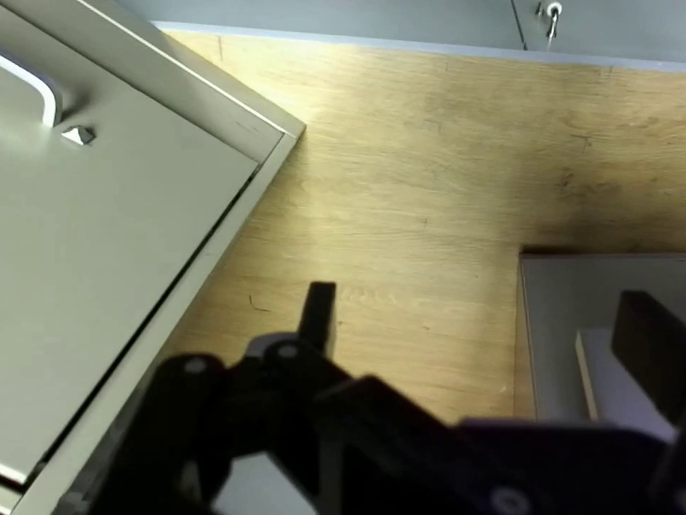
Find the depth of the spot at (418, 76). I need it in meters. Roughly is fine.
Roughly 0.42 m

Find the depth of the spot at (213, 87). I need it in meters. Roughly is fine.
Roughly 0.43 m

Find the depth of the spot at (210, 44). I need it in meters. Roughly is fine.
Roughly 0.43 m

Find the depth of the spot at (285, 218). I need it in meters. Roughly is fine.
Roughly 0.51 m

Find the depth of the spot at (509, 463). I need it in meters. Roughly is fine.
Roughly 0.08 m

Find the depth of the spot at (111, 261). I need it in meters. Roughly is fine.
Roughly 0.33 m

